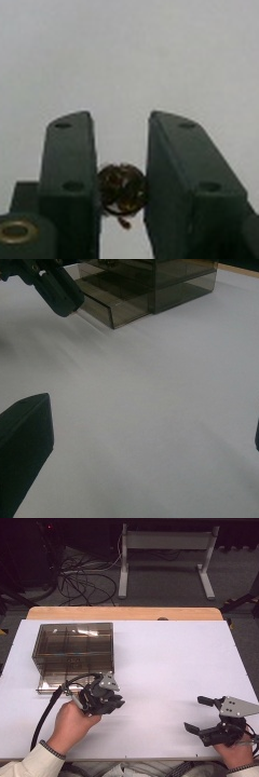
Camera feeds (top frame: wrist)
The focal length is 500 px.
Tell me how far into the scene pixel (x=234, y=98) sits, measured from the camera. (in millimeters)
181
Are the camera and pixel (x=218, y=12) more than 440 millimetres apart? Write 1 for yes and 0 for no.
0
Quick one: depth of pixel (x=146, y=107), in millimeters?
176
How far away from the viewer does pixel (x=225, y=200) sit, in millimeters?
75
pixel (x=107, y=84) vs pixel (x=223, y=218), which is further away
pixel (x=107, y=84)
